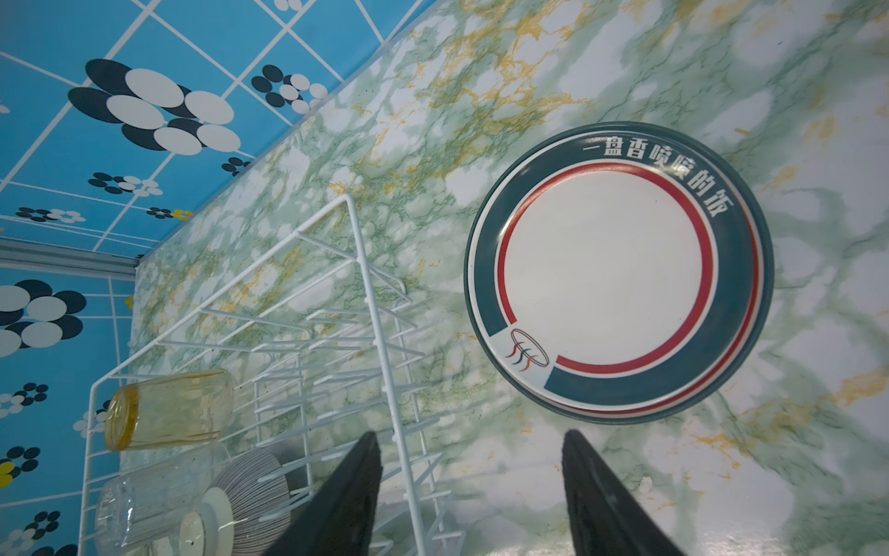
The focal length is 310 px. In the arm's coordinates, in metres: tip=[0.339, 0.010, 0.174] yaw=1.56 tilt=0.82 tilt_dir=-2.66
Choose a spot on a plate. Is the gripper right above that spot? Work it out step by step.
Plate: pixel (618, 271)
Spot straight below the gripper: (555, 391)
Gap right in the picture ~ 0.046 m
Gap up in the picture ~ 0.078 m
Picture right, in the arm's axes = (cos(yaw), sin(yaw)) = (cos(1.56), sin(1.56)) = (0.011, 1.000)
Picture up, in the arm's axes = (-sin(yaw), cos(yaw)) = (-1.000, 0.011)
Move = gap right * picture right + gap up * picture up = 0.046 * (0.011, 1.000) + 0.078 * (-1.000, 0.011) = (-0.077, 0.047) m
Target = tip + move = (0.339, 0.010) + (-0.077, 0.047) = (0.262, 0.057) m
Length of the move = sqrt((-0.077)**2 + 0.047**2) = 0.090 m
Lined up (within 0.02 m)? 0.090 >= 0.02, so no
